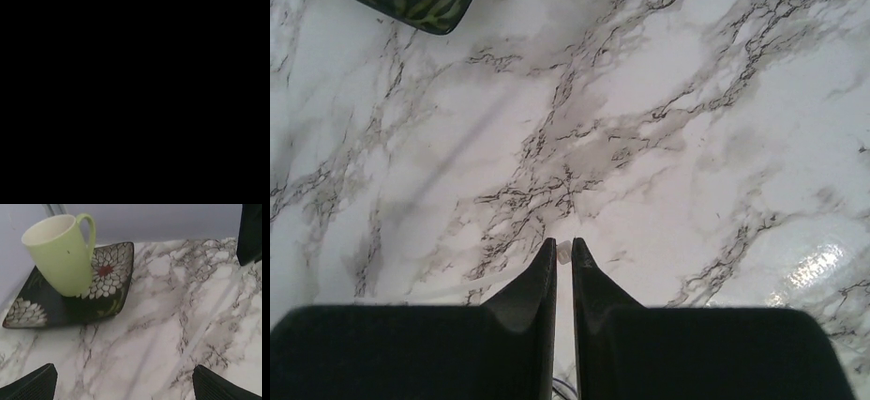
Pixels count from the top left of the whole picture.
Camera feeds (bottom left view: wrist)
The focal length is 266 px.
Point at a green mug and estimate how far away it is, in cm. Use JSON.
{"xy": [61, 251], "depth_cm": 35.9}
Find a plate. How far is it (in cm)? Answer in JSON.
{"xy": [115, 276], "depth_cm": 43.5}
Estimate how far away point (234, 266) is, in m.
0.389
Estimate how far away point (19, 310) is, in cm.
42.4
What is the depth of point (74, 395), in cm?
31.0
